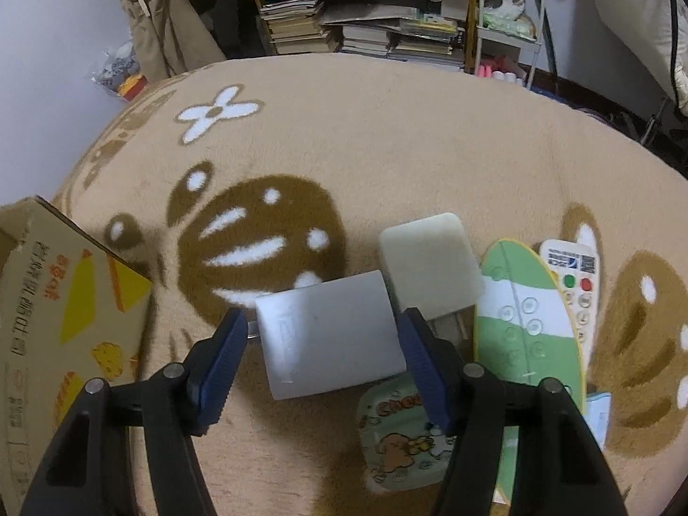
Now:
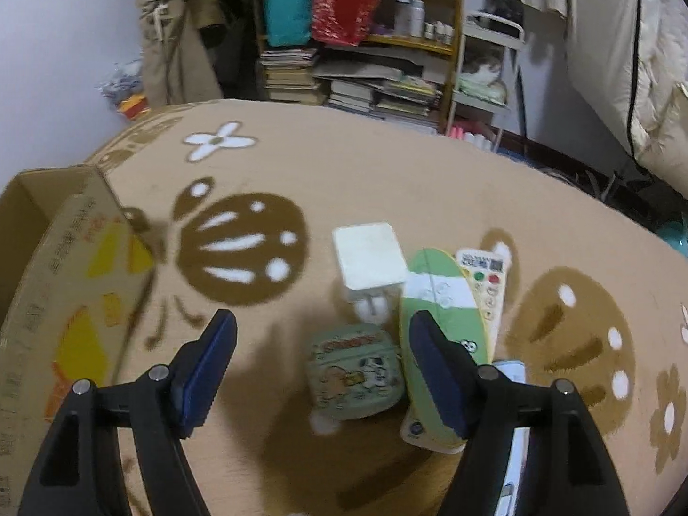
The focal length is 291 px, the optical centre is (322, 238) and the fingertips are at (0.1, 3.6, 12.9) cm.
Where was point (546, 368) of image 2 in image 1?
[625, 385]
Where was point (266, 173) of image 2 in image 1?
[277, 147]
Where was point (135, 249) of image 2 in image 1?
[122, 277]
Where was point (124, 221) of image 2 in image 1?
[99, 248]
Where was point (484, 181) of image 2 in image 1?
[545, 139]
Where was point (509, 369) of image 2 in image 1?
[599, 403]
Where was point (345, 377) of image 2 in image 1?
[408, 445]
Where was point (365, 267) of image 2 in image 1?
[427, 282]
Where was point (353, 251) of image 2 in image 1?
[410, 259]
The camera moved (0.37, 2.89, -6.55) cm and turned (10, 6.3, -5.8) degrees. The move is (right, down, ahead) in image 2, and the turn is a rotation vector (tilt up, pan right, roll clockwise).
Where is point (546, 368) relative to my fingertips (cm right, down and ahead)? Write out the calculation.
Same point in image 1: (625, 385)
Lens distortion: too large to triangulate
Depth ≈ 14.8 cm
Right of the camera ≈ 16.3 cm
Down from the camera ≈ 9.4 cm
From the fingertips = (right, down, depth) - fingertips = (16.3, 9.4, 14.8) - (0.1, 3.6, 12.9) = (16.2, 5.8, 1.9) cm
Between the fingers? no
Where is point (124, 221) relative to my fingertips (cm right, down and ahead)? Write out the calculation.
Same point in image 1: (99, 248)
Lens distortion: too large to triangulate
Depth ≈ 17.7 cm
Right of the camera ≈ -14.5 cm
Down from the camera ≈ -1.3 cm
From the fingertips = (right, down, depth) - fingertips = (-14.5, -1.3, 17.7) - (0.1, 3.6, 12.9) = (-14.6, -4.9, 4.8) cm
Between the fingers? no
